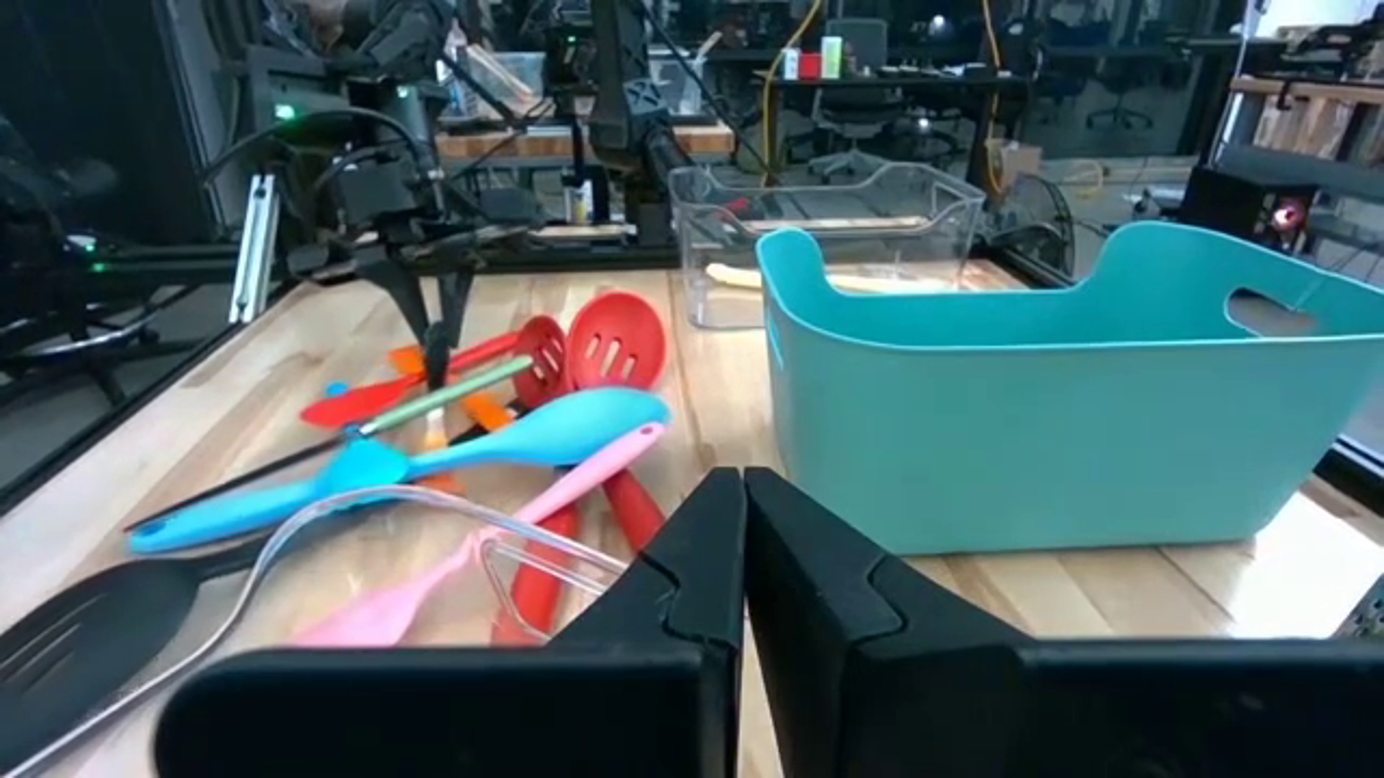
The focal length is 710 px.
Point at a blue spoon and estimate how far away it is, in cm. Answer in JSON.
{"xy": [589, 418], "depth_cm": 39.1}
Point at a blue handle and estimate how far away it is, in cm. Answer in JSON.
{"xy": [232, 515], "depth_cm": 34.2}
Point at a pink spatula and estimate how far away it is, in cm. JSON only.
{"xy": [373, 625], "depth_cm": 29.1}
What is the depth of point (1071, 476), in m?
0.308
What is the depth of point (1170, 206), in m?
3.448
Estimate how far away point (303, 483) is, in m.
0.358
